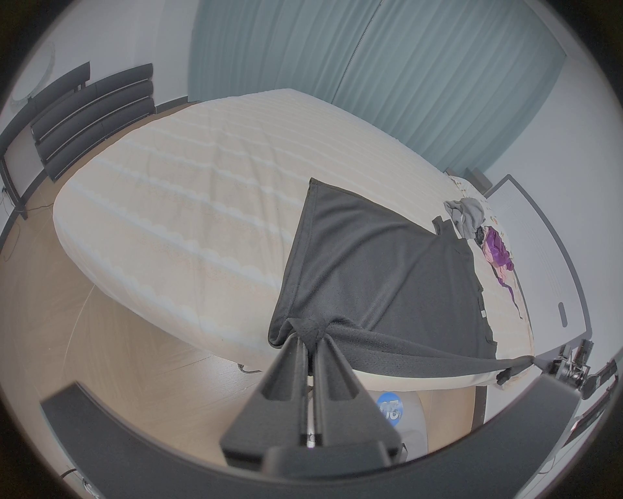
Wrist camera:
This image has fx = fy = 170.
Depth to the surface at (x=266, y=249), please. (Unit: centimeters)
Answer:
Around 22.7 centimeters.
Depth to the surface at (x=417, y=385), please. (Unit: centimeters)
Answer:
Around 18.7 centimeters.
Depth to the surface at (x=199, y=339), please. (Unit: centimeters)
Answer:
Around 16.4 centimeters.
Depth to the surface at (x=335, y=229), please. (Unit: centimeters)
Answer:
Around 28.6 centimeters.
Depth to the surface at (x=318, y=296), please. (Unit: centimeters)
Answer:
Around 21.1 centimeters.
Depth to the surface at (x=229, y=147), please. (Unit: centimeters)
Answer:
Around 31.9 centimeters.
